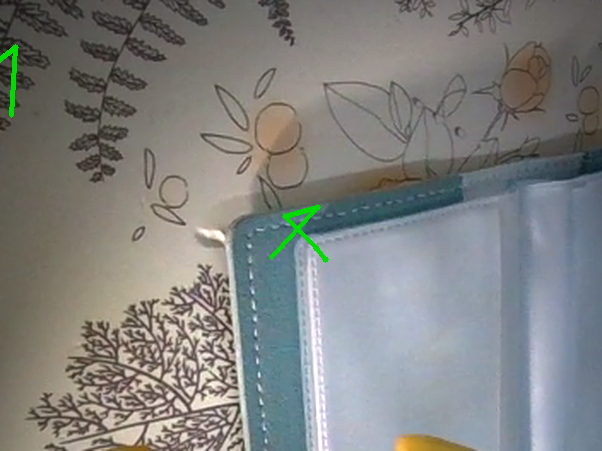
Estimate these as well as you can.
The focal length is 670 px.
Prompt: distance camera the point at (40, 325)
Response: ~4.4 inches

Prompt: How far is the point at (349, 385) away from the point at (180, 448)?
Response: ~1.4 inches

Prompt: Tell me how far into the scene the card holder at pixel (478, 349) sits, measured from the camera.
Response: ~6.3 inches

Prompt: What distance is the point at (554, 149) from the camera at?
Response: ~7.0 inches

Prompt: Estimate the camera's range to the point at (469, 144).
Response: ~6.3 inches

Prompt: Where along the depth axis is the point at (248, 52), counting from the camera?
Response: ~4.9 inches

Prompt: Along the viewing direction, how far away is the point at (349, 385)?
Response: ~5.5 inches

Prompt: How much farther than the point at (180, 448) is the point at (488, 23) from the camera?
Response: ~1.1 inches

